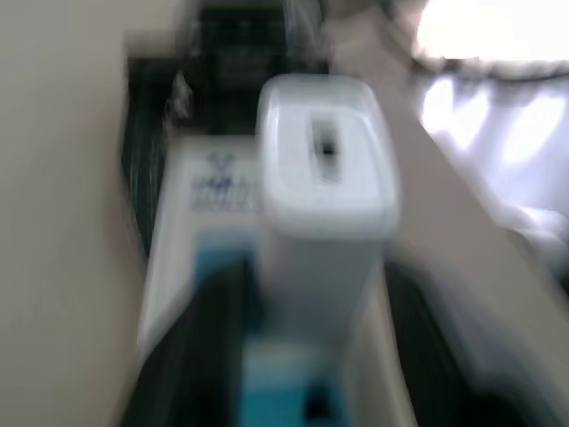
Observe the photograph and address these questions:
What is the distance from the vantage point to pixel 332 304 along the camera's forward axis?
79 millimetres

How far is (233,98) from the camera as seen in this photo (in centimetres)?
16.0

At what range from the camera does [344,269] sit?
73mm

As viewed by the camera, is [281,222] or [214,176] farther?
[214,176]

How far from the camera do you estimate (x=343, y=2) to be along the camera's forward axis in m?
0.238

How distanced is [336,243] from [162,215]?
0.224ft

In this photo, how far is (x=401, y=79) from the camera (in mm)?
280

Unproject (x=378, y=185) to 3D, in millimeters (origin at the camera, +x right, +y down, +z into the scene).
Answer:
(15, -4, 69)

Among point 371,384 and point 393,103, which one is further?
point 393,103

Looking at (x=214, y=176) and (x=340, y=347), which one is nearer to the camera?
(x=340, y=347)

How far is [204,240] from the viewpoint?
114 millimetres

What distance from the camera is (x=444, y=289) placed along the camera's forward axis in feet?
0.274

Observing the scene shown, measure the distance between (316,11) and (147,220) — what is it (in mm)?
156

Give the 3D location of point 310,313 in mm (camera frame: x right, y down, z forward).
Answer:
(5, 19, 81)

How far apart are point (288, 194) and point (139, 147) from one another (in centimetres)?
9.0

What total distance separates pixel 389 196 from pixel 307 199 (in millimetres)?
13

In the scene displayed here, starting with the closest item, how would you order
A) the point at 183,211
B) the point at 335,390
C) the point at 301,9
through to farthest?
the point at 335,390 → the point at 183,211 → the point at 301,9

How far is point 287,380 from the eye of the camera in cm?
8.8

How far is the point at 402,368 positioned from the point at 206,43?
0.395ft

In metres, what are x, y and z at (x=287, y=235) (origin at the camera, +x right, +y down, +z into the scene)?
(0.000, 0.004, 0.068)

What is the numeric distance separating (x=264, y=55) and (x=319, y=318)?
0.338 ft

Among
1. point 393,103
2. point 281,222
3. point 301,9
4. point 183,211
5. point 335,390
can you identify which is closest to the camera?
point 281,222

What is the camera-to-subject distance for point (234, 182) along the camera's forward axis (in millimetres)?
128
